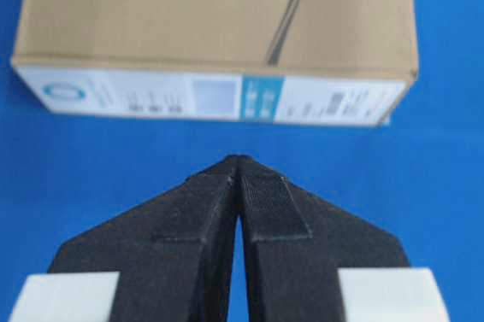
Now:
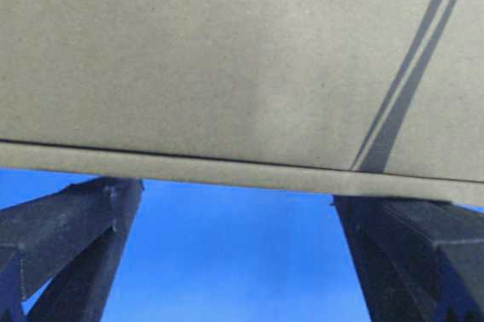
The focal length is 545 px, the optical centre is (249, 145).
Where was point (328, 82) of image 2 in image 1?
out of view
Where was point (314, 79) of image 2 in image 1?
out of view
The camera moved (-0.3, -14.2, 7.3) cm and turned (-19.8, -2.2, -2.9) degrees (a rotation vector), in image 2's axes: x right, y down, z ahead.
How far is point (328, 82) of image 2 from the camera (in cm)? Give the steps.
Match in image 1: out of view, so can't triangulate
Depth by eye ≈ 11.1 cm
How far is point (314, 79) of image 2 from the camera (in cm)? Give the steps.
Match in image 1: out of view, so can't triangulate
Depth by eye ≈ 11.1 cm
